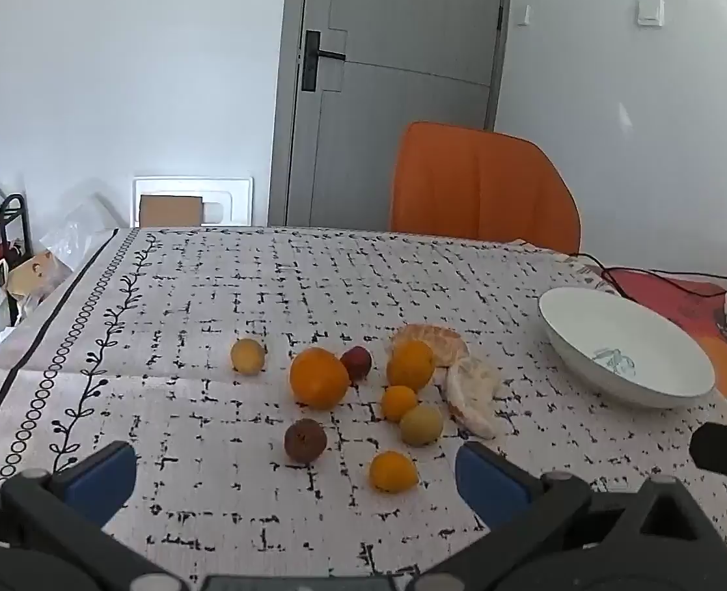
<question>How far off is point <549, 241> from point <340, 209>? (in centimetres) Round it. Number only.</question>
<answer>107</answer>
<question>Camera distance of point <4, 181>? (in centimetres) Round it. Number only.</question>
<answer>152</answer>
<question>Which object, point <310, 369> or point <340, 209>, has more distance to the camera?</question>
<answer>point <340, 209></answer>
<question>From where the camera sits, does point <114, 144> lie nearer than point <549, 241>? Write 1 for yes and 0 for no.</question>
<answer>0</answer>
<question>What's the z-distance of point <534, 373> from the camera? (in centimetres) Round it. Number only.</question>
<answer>41</answer>
